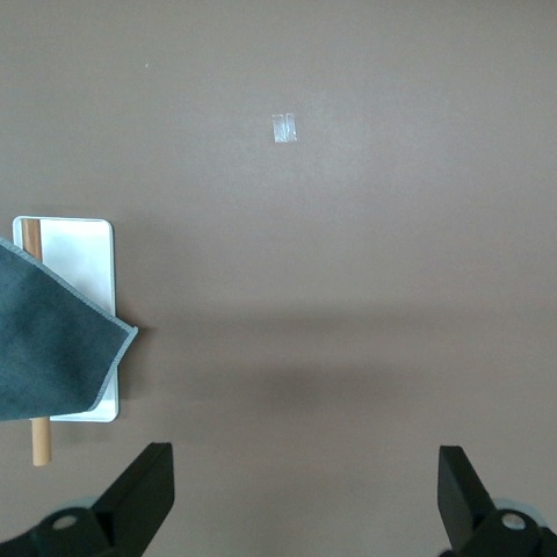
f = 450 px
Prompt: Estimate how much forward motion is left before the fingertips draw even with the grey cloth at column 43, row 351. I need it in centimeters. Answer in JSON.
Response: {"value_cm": 24.7}

